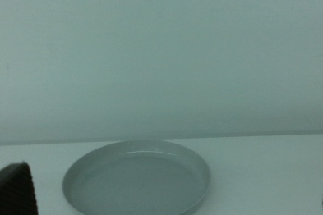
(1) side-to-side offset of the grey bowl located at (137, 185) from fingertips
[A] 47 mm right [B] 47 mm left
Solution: [B]
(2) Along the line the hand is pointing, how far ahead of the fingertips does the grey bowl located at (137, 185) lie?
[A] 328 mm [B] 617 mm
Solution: [A]
